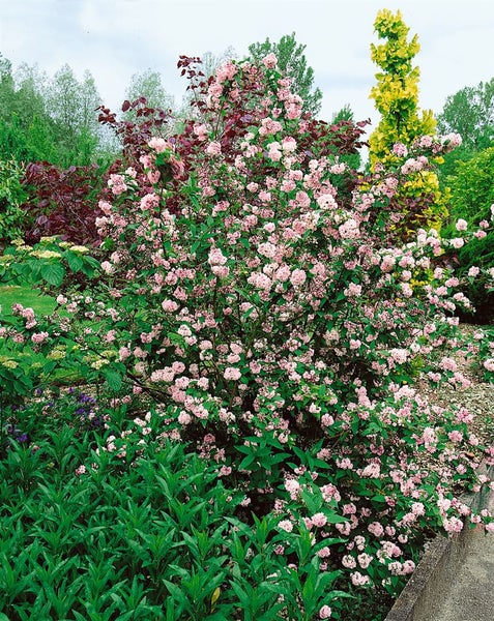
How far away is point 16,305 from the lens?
265 cm

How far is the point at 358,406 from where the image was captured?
103 inches

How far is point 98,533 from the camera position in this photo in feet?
6.44

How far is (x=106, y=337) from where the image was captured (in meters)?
3.05

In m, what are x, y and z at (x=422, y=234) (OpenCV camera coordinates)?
(0.84, -0.37, 2.64)

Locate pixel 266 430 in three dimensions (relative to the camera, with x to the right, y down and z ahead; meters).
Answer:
(0.09, 0.53, 2.43)

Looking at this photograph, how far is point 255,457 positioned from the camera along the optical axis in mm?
2559

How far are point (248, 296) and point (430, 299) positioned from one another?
1.11 m

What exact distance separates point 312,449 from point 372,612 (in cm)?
75

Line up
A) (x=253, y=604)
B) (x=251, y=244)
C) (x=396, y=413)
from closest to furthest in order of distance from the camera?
1. (x=253, y=604)
2. (x=396, y=413)
3. (x=251, y=244)

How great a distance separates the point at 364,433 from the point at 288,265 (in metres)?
0.88

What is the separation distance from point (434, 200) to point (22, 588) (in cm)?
497

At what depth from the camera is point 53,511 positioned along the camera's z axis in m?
2.08

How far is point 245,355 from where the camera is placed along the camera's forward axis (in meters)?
2.84

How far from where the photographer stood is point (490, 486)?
9.64 feet

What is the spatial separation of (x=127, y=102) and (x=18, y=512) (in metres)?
3.50

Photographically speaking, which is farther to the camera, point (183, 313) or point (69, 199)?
point (69, 199)

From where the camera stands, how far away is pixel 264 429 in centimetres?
243

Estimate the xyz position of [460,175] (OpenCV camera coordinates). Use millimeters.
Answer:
(3741, -2370, 9594)

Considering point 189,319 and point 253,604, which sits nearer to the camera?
point 253,604

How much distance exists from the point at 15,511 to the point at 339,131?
360 cm

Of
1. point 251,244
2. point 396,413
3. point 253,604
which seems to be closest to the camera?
point 253,604
